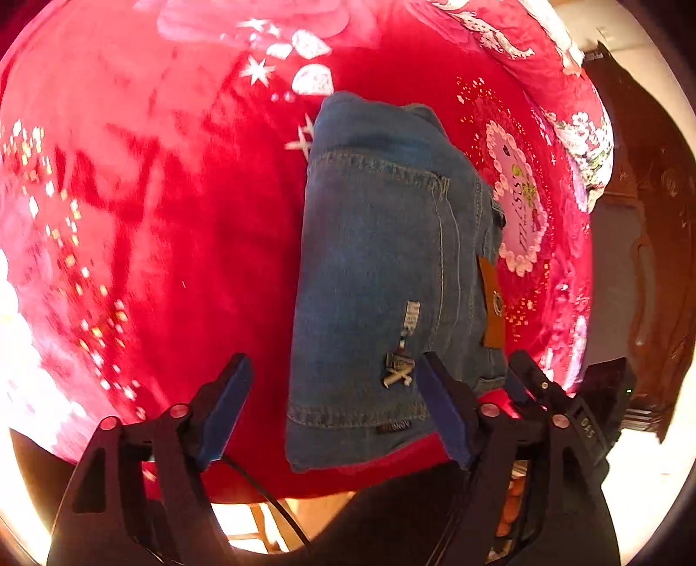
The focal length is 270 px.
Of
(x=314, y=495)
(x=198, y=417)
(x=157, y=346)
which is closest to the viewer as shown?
(x=198, y=417)

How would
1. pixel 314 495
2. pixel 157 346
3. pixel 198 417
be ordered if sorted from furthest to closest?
pixel 314 495, pixel 157 346, pixel 198 417

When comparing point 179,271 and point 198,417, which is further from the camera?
point 179,271

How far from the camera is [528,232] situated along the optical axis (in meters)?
0.313

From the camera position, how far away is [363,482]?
0.194 m

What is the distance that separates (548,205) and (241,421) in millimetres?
567

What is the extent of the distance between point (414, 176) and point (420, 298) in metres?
0.069

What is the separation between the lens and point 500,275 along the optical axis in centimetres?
27.1

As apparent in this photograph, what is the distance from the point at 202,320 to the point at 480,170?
0.312m

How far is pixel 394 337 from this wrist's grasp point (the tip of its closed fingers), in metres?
0.031

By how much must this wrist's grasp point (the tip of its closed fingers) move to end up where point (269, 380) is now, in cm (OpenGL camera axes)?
(-4.1, -2.4, -2.3)

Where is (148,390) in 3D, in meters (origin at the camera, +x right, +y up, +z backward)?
(-0.111, -0.062, -0.119)

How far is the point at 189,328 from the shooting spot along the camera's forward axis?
0.133m

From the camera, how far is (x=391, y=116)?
0.448ft

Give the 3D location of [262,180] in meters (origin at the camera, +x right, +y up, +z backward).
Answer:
(-0.046, 0.065, -0.152)

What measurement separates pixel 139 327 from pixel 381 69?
0.290 metres

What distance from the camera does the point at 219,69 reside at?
0.132 m

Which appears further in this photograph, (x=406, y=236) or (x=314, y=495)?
(x=314, y=495)

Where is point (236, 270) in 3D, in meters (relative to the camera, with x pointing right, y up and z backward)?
(-0.058, 0.008, -0.145)

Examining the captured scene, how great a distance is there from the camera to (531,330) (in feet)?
1.056

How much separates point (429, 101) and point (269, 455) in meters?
0.350

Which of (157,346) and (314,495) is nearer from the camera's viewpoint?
(157,346)

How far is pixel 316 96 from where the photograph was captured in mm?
166

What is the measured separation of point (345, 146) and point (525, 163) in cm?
38.2

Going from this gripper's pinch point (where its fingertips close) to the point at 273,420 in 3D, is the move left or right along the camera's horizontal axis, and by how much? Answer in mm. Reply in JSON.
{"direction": "left", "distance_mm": 41}

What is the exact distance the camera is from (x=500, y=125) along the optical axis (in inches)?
11.55

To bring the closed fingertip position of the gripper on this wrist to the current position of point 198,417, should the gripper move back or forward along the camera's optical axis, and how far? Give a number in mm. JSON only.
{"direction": "back", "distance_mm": 63}
